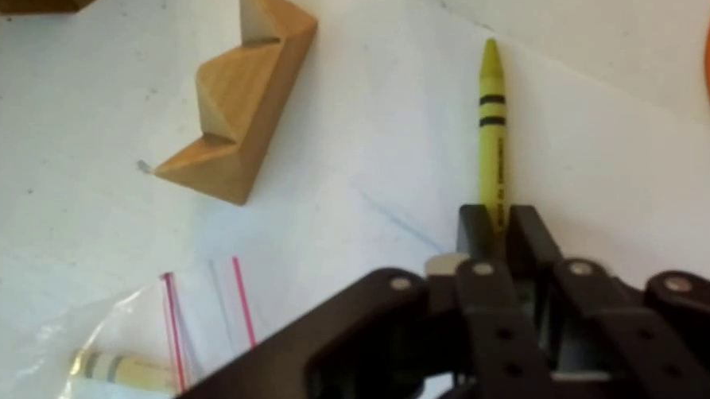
Less than 280 millimetres between the lens and the yellow-green crayon near (494, 133)?

yes

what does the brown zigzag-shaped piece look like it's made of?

wood

What's the straight distance from the surface at (144, 203) over to the yellow-green crayon near (494, 133)? Give it in millimeters. A rough figure will do.

110 millimetres

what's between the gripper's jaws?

a yellow crayon

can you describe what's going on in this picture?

a black gripper is reaching in from the bottom and has its jaws around a yellow crayon on a white surface. off to the left there's a brown zigzag-shaped piece, and below it a clear plastic bag with pink lines and what looks like another crayon in it. bits of other objects peek in at the top left corner and the right edge.

